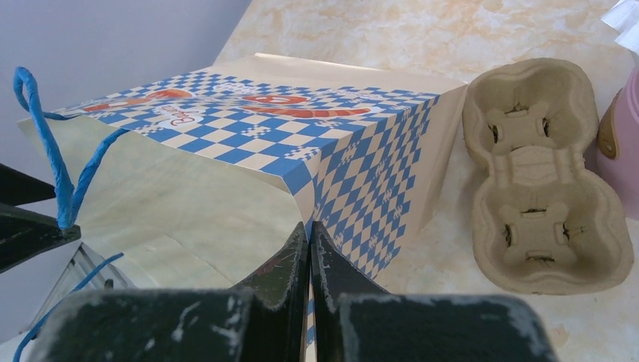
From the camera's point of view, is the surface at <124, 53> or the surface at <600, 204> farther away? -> the surface at <124, 53>
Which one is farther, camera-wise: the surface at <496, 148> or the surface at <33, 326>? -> the surface at <33, 326>
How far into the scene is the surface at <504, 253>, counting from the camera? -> 29.9 centimetres
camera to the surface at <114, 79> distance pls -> 59.5 centimetres
